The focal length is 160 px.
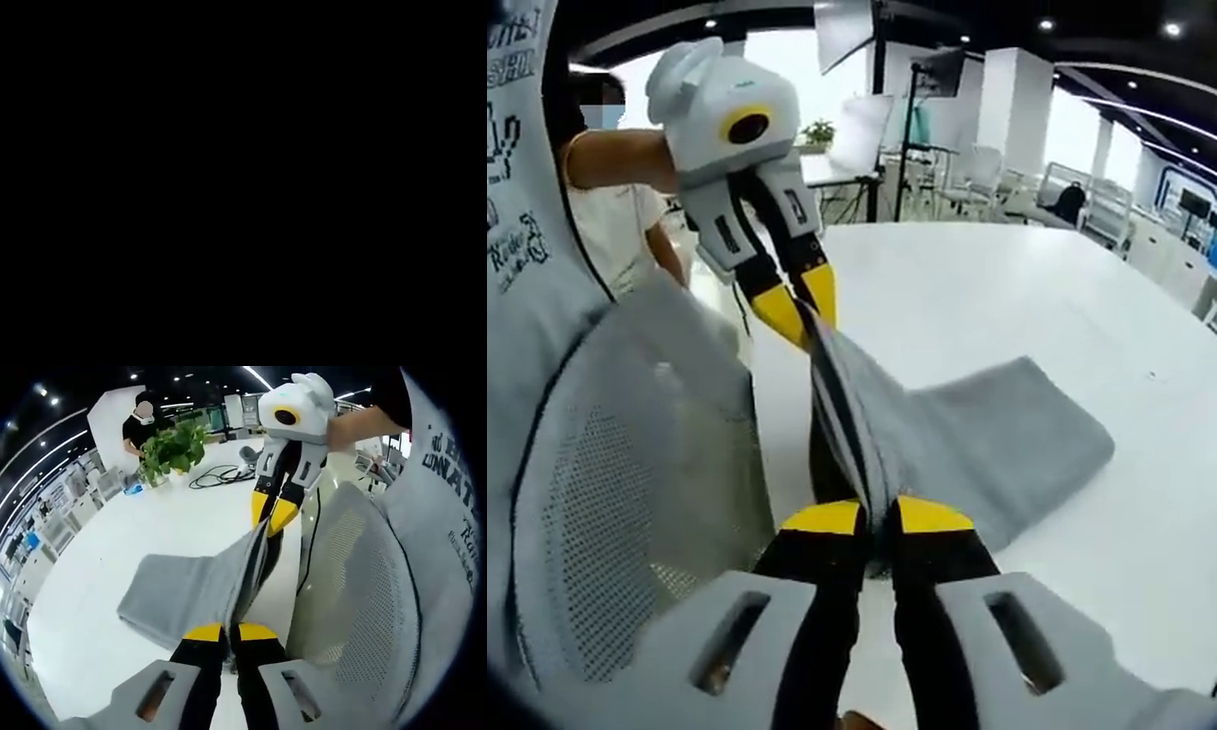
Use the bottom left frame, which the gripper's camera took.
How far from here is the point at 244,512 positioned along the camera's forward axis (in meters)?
0.46

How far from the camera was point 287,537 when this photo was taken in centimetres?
37.0

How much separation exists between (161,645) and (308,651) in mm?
244

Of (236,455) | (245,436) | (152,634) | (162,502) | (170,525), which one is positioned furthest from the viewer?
(245,436)

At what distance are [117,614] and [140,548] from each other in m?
0.21

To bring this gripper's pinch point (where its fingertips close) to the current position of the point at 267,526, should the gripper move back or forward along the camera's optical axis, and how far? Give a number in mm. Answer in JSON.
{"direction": "forward", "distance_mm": 49}

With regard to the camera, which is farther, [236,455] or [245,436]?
[245,436]

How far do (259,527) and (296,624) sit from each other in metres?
0.17

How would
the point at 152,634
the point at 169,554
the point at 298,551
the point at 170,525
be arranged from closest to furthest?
the point at 152,634, the point at 298,551, the point at 169,554, the point at 170,525

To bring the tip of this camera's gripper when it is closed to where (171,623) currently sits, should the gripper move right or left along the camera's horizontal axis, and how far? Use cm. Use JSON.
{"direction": "left", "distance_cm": 11.4}

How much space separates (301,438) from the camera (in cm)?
14.3

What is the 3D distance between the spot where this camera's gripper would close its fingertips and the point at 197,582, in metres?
0.20

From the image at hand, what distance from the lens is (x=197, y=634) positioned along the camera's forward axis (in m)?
0.09

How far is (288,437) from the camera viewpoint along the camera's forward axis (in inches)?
6.01

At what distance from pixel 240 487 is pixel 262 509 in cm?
44.1

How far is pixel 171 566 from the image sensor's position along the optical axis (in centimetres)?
35.2

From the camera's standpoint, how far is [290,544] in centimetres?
35.2

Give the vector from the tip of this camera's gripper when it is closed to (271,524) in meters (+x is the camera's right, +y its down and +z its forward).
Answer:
(0.042, -0.079, 0.052)

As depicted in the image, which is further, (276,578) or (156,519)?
(156,519)

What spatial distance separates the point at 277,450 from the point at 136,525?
551 mm

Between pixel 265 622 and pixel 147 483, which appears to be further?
pixel 147 483

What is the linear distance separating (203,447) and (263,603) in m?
0.67

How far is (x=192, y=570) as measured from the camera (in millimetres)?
337

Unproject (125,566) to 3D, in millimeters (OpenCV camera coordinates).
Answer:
(-316, 46, 375)

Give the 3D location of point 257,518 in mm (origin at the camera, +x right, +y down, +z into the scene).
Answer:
(24, -37, 185)

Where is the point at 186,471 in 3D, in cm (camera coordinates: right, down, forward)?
(-22.5, -34.7, 62.6)

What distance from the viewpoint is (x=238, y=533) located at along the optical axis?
400 millimetres
